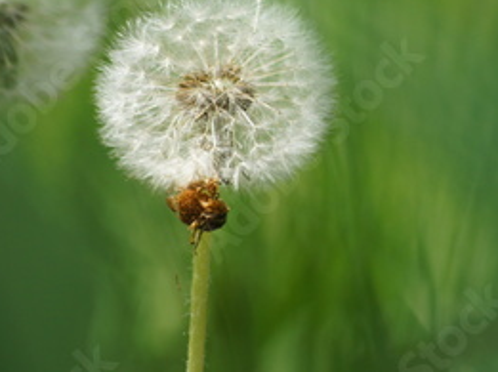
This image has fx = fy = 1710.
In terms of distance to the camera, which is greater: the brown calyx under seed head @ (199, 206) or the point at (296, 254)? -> point at (296, 254)
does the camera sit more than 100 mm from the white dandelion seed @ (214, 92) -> yes
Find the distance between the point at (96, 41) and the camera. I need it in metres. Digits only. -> 0.375
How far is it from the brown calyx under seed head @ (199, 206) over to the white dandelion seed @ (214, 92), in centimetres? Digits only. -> 3.8
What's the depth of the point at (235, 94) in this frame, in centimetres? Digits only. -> 32.8
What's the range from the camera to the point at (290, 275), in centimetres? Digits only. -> 34.6
